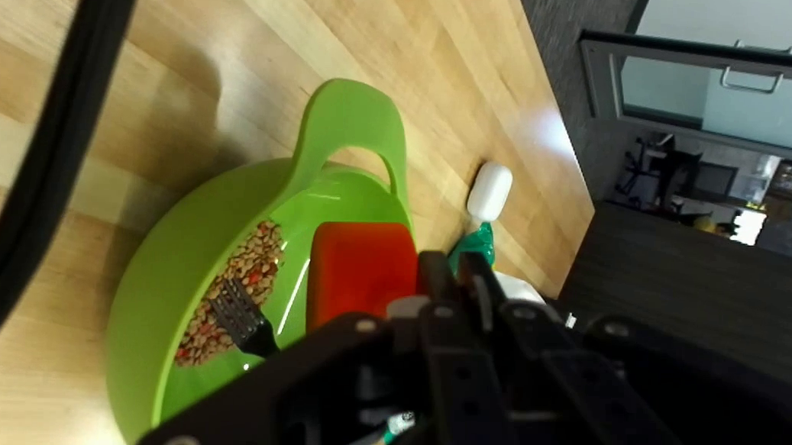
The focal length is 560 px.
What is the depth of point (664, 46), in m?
3.540
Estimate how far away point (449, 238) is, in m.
0.590
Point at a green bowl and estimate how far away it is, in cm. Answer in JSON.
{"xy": [145, 324], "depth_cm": 21.9}
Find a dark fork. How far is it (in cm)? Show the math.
Pixel: (238, 315)
Opposite edges: (227, 332), (260, 307)
Span in the image = sqrt((260 - 227)**2 + (332 - 307)**2) = 41 px
Physical span ~ 2.4 cm
Distance from the camera = focal length * physical span / span in the image = 560 * 2.4 / 41 = 32.8 cm
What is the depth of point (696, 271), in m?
1.178
